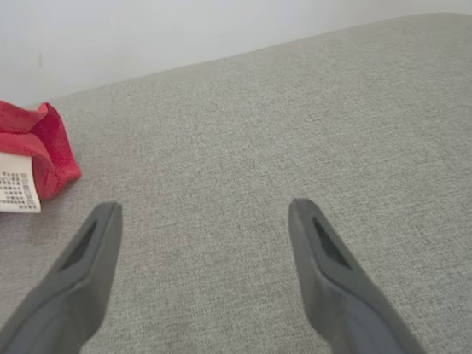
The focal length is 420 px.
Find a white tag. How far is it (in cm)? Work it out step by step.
Location: (8, 192)
Edges: (10, 153), (10, 211)
Span in pixels = 211 - 153 = 58 px
Physical span ≈ 3.0 cm
Depth = focal length × physical span / span in pixels = 420 × 3.0 / 58 = 21.7 cm
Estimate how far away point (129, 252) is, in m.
0.21
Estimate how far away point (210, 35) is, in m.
0.56
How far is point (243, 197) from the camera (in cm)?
22.5
